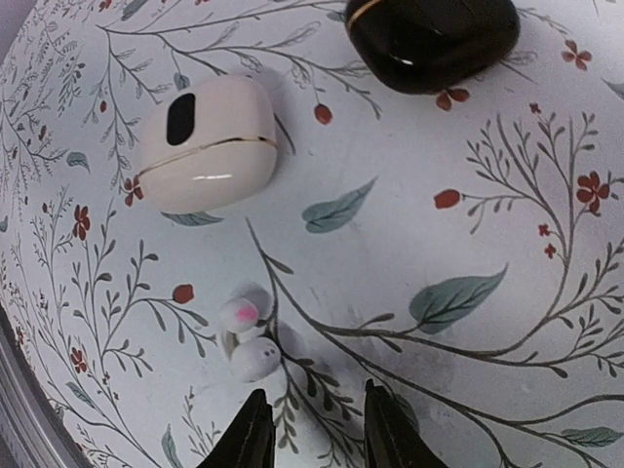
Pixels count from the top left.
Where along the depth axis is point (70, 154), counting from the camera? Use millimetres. ~156 millimetres
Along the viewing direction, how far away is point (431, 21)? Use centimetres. ~7.6 centimetres
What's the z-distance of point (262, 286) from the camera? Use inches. ~4.3 inches
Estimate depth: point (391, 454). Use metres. ~0.063 metres
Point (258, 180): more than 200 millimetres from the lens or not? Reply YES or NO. NO
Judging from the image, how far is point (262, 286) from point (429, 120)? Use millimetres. ~77 millimetres
